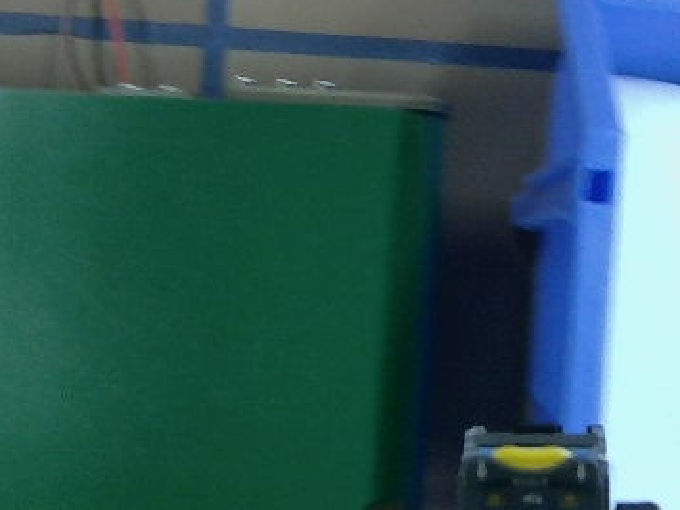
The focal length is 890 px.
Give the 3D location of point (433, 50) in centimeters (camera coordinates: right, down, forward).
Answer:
(4.1, -9.0, 38.6)

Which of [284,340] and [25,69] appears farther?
[25,69]

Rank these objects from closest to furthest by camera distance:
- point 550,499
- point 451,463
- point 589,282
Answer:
point 550,499, point 589,282, point 451,463

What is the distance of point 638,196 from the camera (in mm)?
351

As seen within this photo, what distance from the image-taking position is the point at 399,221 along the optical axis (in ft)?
1.04

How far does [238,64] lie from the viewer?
0.39 meters

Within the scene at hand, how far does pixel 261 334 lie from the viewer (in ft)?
1.05

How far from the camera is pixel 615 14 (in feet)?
1.06

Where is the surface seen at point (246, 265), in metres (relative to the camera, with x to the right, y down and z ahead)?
(-0.033, 0.004, 0.320)

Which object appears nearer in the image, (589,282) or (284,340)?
(589,282)

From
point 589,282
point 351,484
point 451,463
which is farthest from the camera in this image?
point 451,463

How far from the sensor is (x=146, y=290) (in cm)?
32.2

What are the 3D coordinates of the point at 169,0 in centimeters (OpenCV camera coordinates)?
(-7.3, -11.0, 39.3)

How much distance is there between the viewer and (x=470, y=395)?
0.38 meters

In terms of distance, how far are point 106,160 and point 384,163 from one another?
0.318 feet

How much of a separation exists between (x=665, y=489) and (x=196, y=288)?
7.98 inches

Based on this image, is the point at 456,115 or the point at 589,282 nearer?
the point at 589,282

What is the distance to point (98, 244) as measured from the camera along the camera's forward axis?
1.059 feet

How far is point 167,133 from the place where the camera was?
12.63 inches

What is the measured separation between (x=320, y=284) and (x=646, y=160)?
0.14 metres

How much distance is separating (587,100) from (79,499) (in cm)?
21.7

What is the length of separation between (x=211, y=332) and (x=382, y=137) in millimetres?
91

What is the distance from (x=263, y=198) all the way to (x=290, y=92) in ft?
0.28
